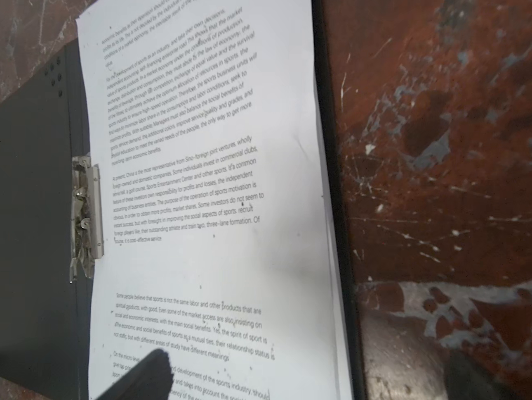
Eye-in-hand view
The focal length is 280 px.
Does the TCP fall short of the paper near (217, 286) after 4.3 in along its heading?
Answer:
no
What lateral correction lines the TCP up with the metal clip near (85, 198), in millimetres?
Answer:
Just about 181 mm left.
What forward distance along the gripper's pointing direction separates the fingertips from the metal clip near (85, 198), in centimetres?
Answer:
The metal clip near (85, 198) is 15.1 cm ahead.
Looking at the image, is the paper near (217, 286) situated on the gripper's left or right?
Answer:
Left.
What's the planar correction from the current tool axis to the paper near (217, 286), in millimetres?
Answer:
Go 48 mm left and 23 mm down.
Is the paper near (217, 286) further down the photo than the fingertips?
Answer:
No.
